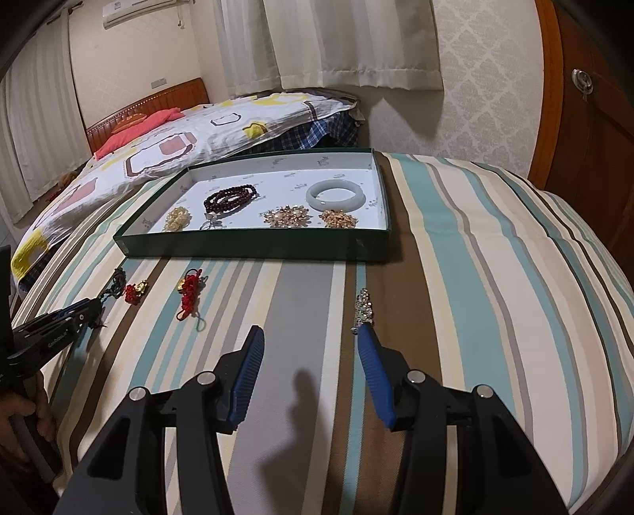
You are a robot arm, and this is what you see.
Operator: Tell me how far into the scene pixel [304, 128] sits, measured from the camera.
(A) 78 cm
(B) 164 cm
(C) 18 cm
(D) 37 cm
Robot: (A) 78 cm
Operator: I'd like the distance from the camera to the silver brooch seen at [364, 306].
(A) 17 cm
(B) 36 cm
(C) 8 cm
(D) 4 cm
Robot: (A) 17 cm
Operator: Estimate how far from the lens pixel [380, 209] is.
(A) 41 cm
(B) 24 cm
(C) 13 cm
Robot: (B) 24 cm
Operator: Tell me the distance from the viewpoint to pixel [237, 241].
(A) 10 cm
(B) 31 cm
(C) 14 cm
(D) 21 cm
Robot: (D) 21 cm
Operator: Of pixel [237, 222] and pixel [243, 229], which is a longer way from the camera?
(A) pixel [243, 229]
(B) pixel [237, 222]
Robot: (B) pixel [237, 222]
